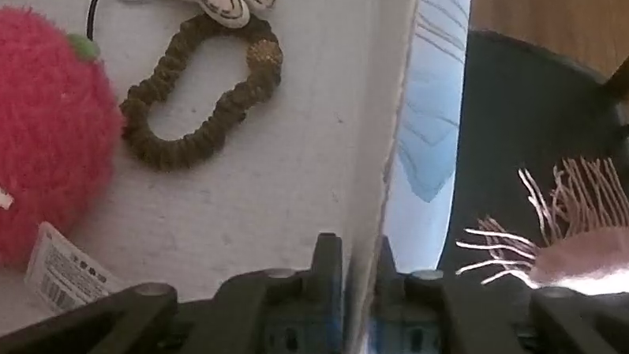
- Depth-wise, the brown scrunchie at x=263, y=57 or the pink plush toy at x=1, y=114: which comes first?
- the pink plush toy
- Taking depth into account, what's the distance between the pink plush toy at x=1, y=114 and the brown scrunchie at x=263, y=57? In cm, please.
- 11.7 centimetres
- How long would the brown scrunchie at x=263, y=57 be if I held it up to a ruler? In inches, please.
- 3.3 inches
